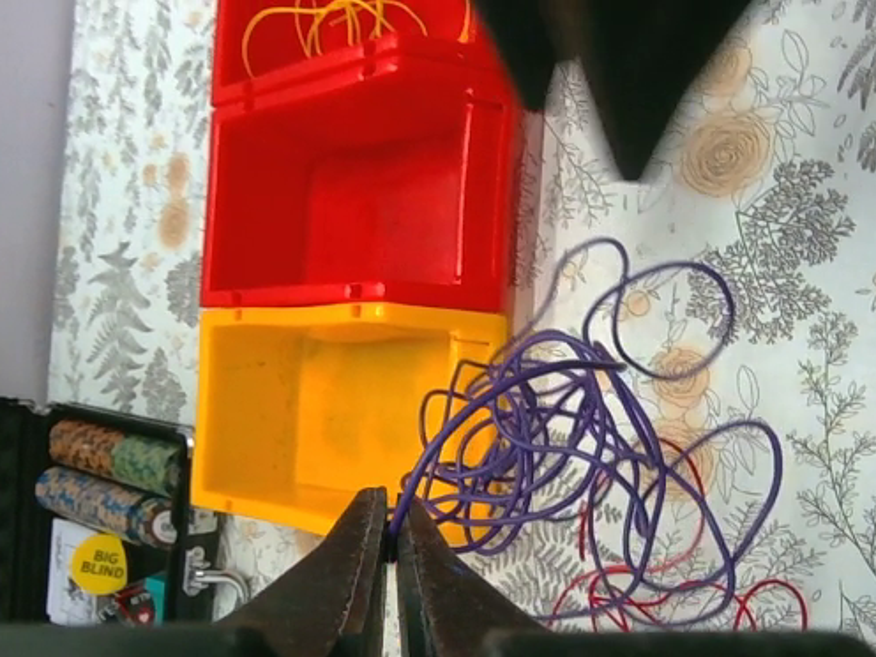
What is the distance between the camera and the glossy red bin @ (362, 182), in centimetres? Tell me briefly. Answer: The glossy red bin @ (362, 182) sits 44 cm from the camera.
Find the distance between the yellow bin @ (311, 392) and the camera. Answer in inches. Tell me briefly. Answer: In this image, the depth of the yellow bin @ (311, 392) is roughly 18 in.
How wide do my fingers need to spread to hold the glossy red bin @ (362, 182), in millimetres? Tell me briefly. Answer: In reality, the glossy red bin @ (362, 182) is 120 mm wide.
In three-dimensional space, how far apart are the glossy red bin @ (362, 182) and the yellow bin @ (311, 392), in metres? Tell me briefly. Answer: As the crow flies, the glossy red bin @ (362, 182) to the yellow bin @ (311, 392) is 0.14 m.
